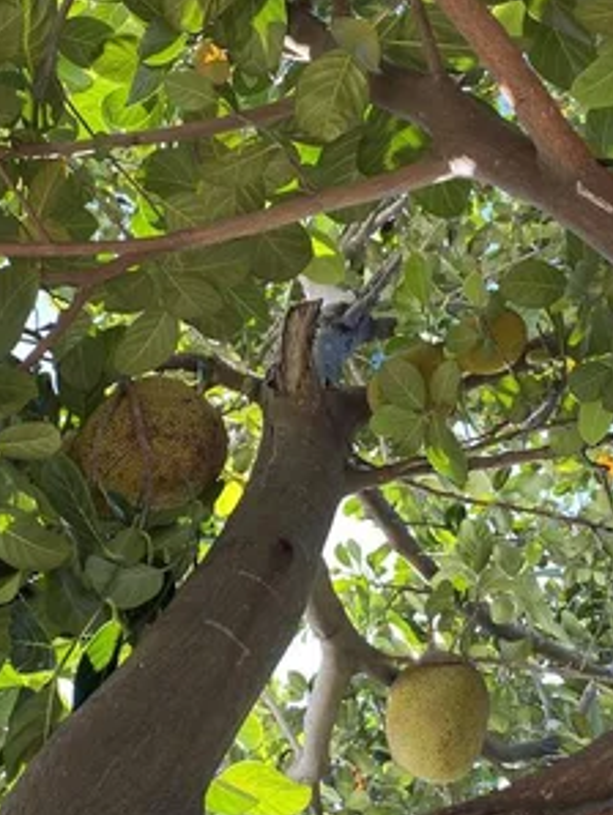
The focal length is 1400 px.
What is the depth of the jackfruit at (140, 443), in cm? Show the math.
Edges: (71, 442), (229, 442)
True span ~ 17.1 cm
Apparent span = 229 - 71 = 158 px
Distance from the camera = focal length * true span / apparent span = 1400 * 17.1 / 158 = 151.5 cm
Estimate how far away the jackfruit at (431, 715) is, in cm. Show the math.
Edges: (438, 659), (439, 787)
True span ~ 15.9 cm
Apparent span = sqrt((439 - 438)**2 + (787 - 659)**2) = 128 px
Distance from the camera = focal length * true span / apparent span = 1400 * 15.9 / 128 = 173.9 cm
